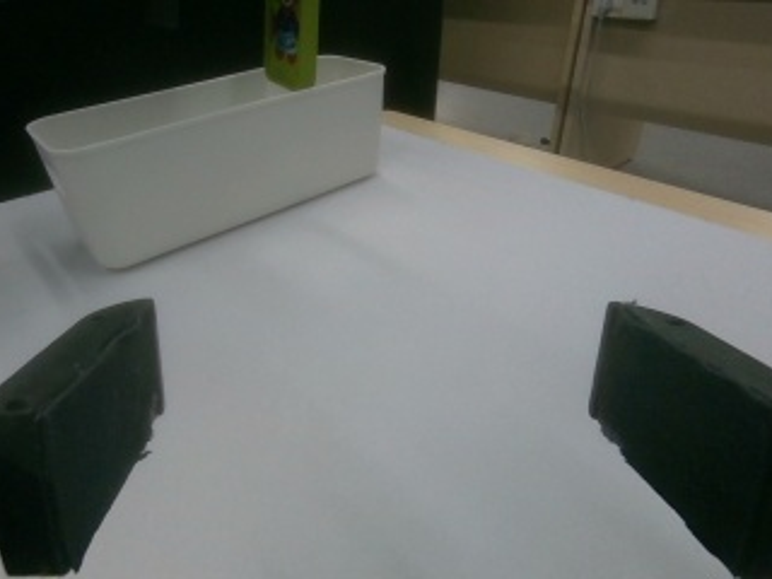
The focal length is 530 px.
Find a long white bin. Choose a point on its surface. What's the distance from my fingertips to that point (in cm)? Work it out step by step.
Where the fingertips would meet: at (368, 319), depth ≈ 11.2 cm
Long white bin: at (177, 162), depth ≈ 36.1 cm
Ahead = object depth - fingertip depth = 36.1 - 11.2 = 24.9 cm
Right of the fingertips ≈ -11.2 cm
Down from the fingertips ≈ -9.3 cm
Total distance = √(ahead² + right² + down²) = √(24.9² + (-11.2)² + (-9.3)²) = 28.8 cm
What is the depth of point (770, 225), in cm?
40.9
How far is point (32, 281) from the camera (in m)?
0.374
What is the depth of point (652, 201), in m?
0.453
